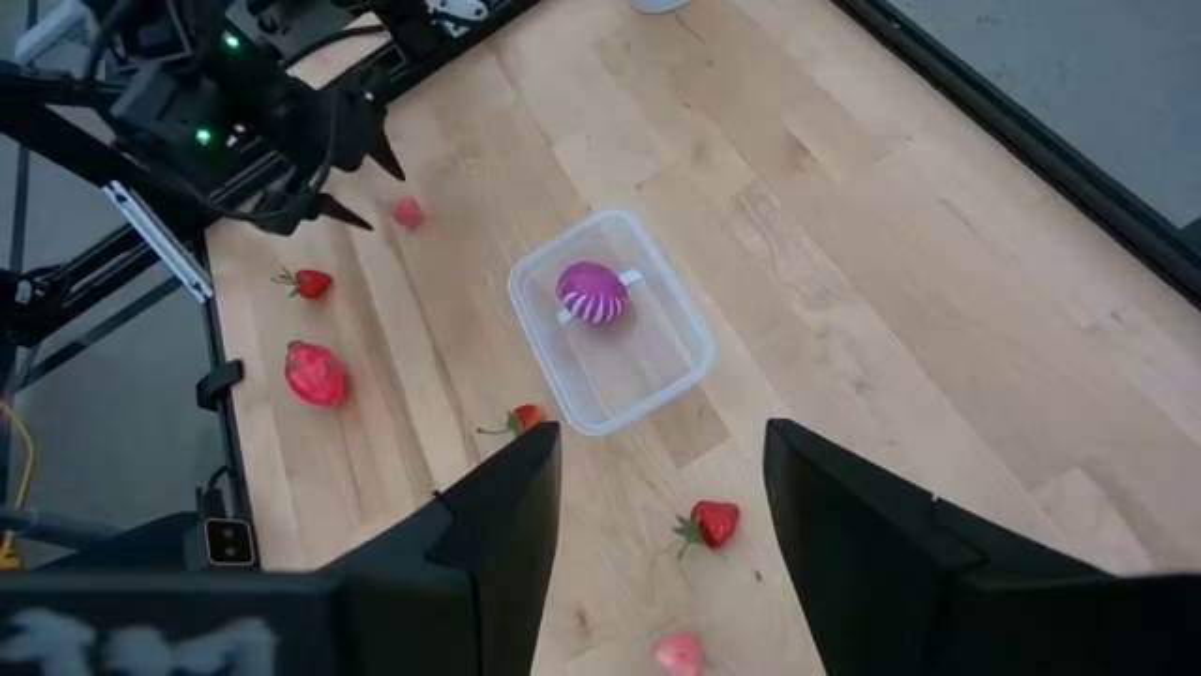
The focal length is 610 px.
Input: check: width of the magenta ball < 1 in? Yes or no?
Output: no
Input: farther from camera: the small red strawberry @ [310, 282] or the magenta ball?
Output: Of the small red strawberry @ [310, 282] and the magenta ball, the one farther from the camera is the small red strawberry.
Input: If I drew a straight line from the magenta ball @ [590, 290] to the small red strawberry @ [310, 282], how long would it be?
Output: The segment joining the magenta ball @ [590, 290] and the small red strawberry @ [310, 282] has a length of 12.9 in.
